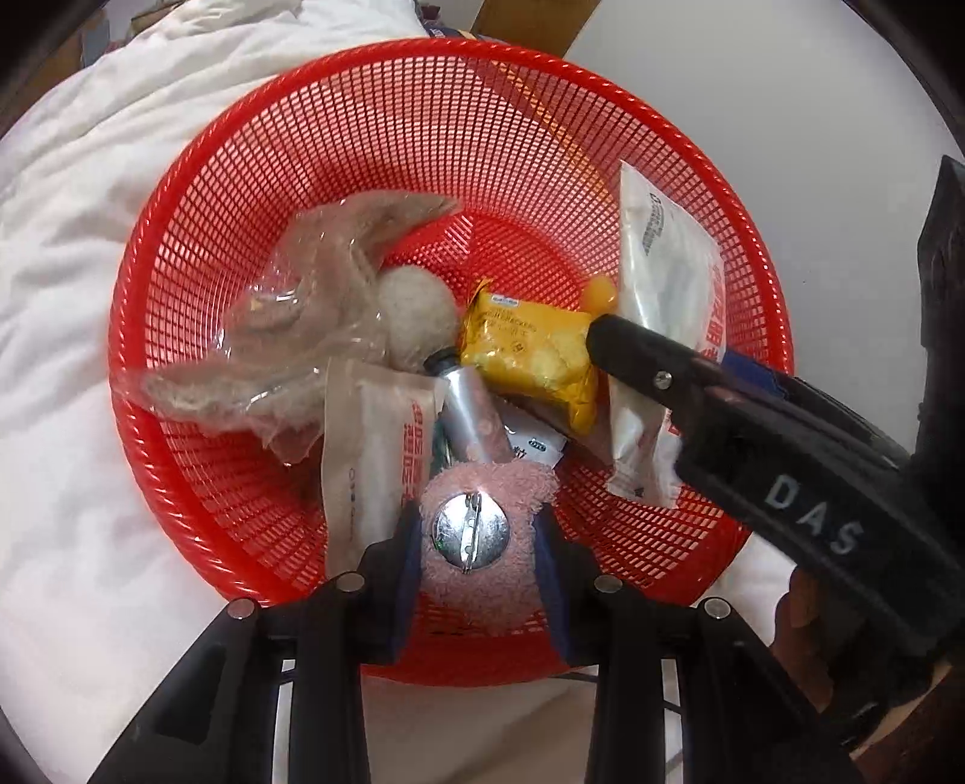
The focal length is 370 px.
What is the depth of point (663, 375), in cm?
9.7
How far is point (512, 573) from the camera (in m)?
0.103
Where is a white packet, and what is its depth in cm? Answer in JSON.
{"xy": [671, 268], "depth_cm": 12.0}
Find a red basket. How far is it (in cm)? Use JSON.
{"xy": [514, 131], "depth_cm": 20.1}
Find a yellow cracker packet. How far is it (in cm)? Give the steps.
Position in the image: (528, 350)
Opposite edges: (464, 334), (597, 378)
Size in the image = √((597 - 464)² + (378 - 334)²) = 140 px
Physical size ≈ 6.7 cm
Depth = focal length × physical size / size in the image = 370 × 6.7 / 140 = 17.7 cm
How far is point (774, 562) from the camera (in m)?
0.220
